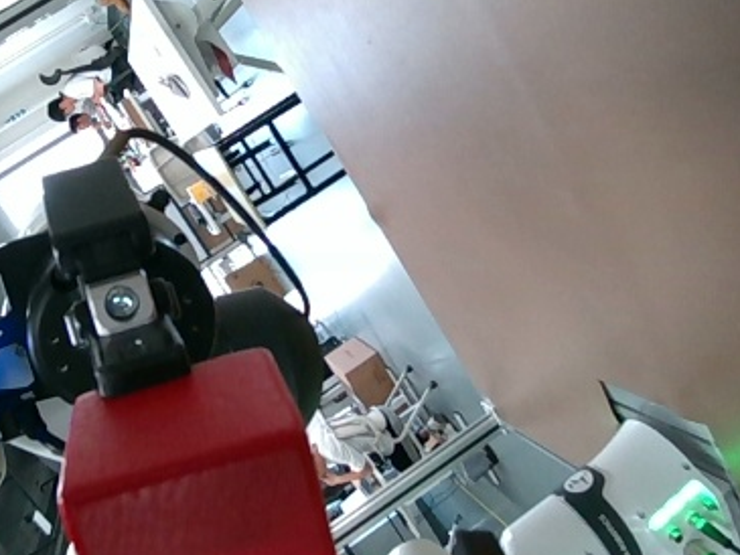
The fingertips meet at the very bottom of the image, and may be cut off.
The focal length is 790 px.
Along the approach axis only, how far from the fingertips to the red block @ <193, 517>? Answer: 10 millimeters
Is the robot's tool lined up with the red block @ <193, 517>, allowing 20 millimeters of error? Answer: yes
